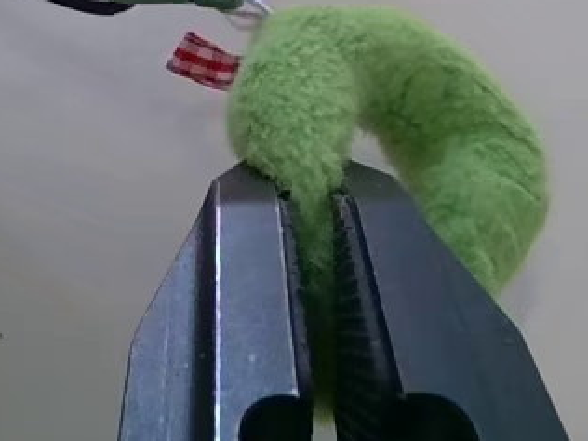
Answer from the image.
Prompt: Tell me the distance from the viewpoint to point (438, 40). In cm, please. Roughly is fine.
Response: About 11 centimetres.

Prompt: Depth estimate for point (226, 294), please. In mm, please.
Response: About 68 millimetres.

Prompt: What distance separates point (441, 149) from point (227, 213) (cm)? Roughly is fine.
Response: About 4 centimetres.

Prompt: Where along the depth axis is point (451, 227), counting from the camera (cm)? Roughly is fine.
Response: About 10 centimetres.

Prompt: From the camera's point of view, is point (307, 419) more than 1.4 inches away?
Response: Yes.

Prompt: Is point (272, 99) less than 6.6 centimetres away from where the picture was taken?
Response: No.

